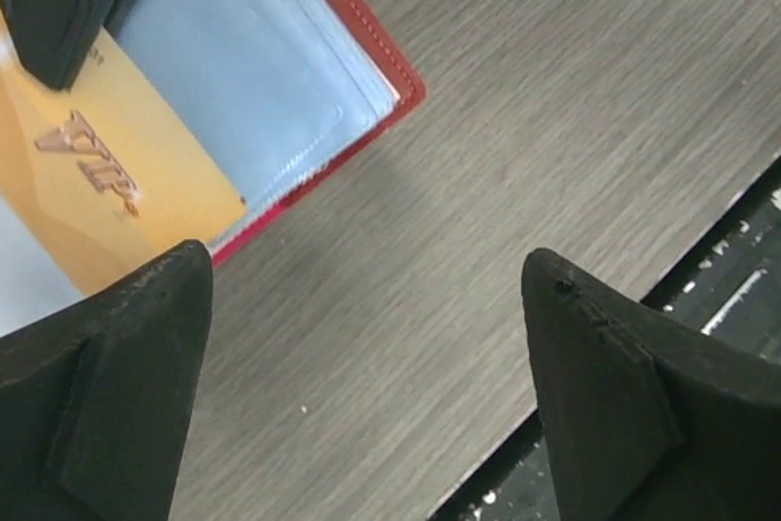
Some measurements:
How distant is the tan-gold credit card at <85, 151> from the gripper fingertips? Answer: I'd put it at 9.0 centimetres.
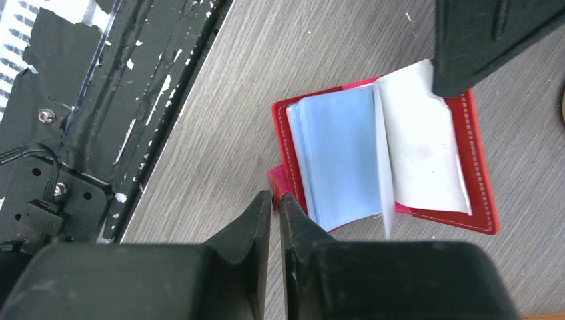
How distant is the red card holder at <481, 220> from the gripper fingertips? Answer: I'd put it at 11.8 centimetres.
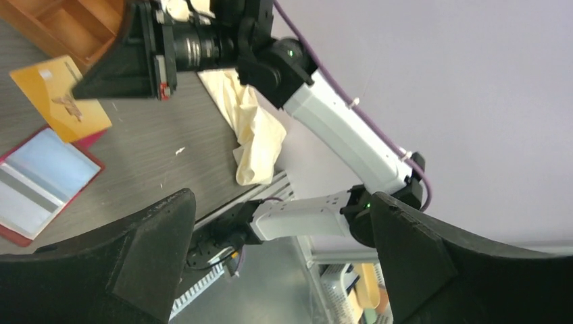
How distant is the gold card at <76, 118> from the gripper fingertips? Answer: I'd put it at 29.6 centimetres.
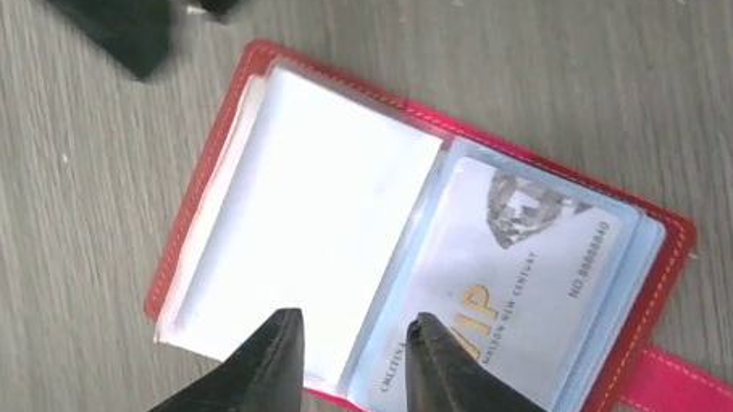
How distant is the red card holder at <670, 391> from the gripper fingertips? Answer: I'd put it at 12.9 centimetres.
